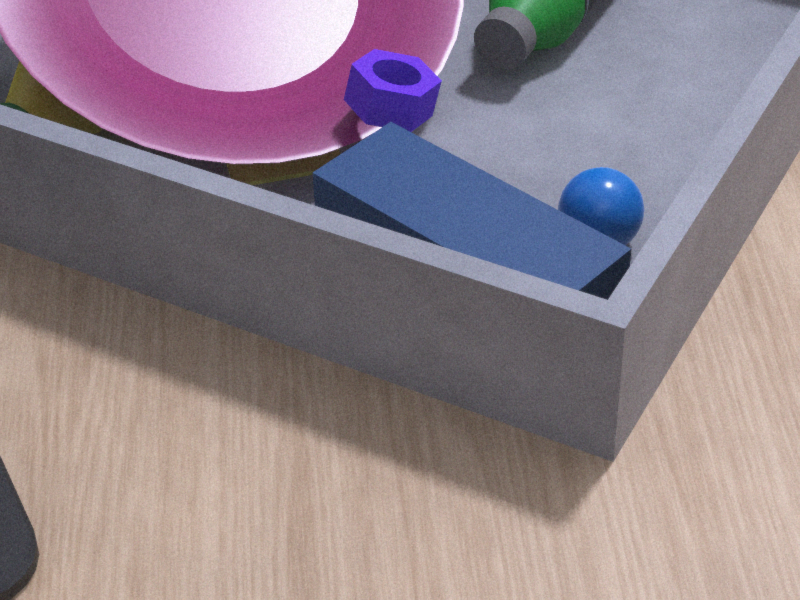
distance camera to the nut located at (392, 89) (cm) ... 84
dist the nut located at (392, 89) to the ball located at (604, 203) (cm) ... 12
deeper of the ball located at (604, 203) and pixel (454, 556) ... ball located at (604, 203)
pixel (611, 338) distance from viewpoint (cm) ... 69
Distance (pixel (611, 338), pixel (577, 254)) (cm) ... 8
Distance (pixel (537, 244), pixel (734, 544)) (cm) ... 16
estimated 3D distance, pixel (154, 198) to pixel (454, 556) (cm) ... 21
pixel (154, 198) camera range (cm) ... 77
